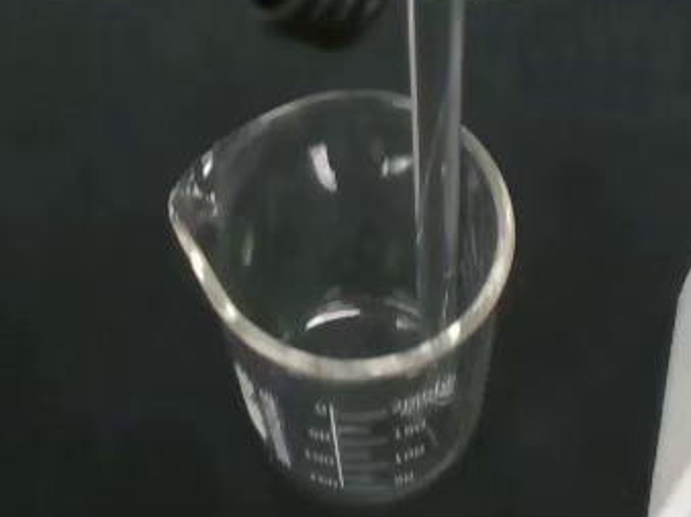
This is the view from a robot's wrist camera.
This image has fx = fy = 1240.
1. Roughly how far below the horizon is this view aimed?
62 degrees.
